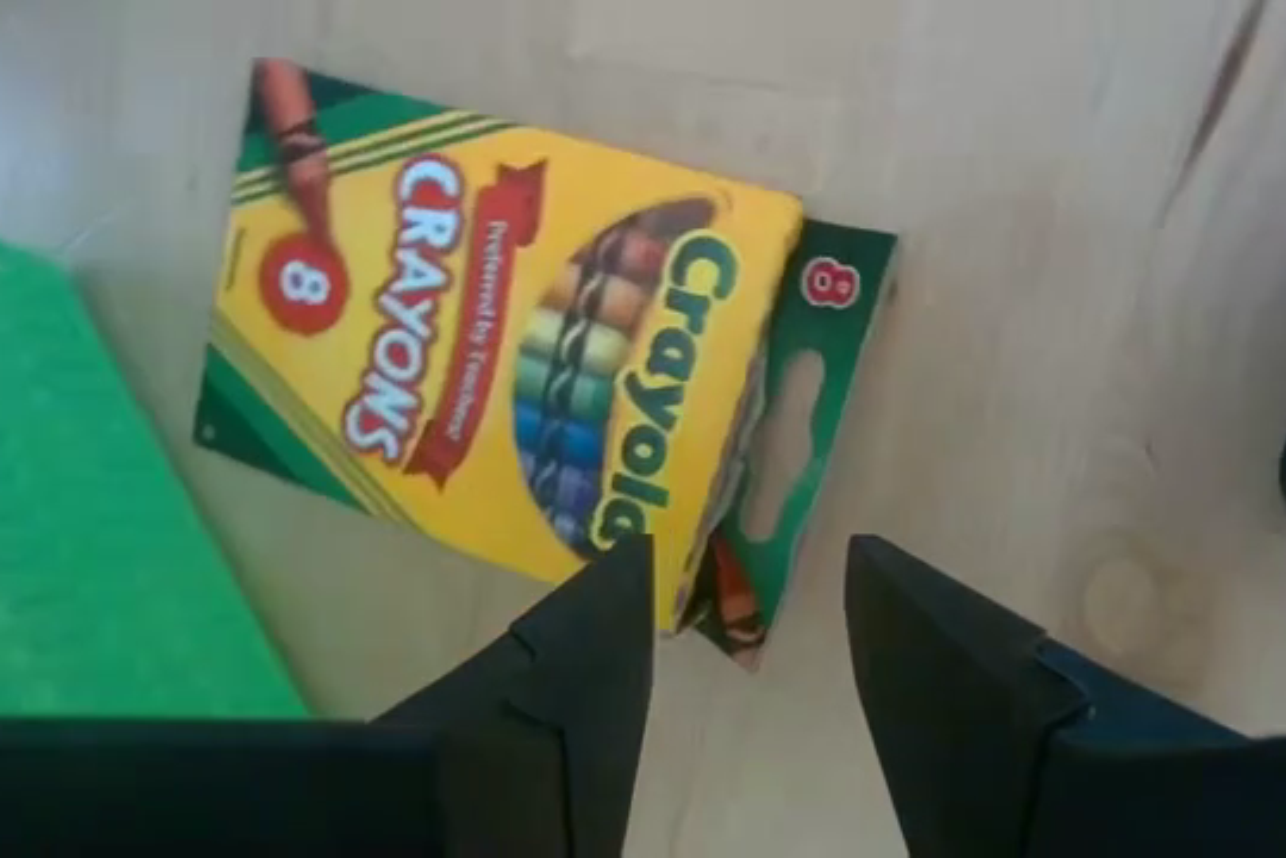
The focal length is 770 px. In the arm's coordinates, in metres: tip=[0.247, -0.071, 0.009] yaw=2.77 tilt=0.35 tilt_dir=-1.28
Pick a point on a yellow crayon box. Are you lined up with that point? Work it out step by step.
Yellow crayon box: pixel (503, 358)
Where the gripper would land: (764, 541)
Error right in the picture: about -0.042 m
Error up in the picture: about 0.030 m
Picture right, in the arm's axes = (cos(yaw), sin(yaw)) = (cos(2.77), sin(2.77)) = (-0.932, 0.363)
Picture up, in the arm's axes = (-sin(yaw), cos(yaw)) = (-0.363, -0.932)
Move = error right * picture right + error up * picture up = -0.042 * (-0.932, 0.363) + 0.030 * (-0.363, -0.932) = (0.028, -0.043) m
New position = tip + move = (0.247, -0.071) + (0.028, -0.043) = (0.275, -0.114) m
Distance to move = sqrt(0.028^2 + (-0.043)^2) = 0.051 m
Lined up (within 0.02 m)? 0.051 >= 0.02, so no
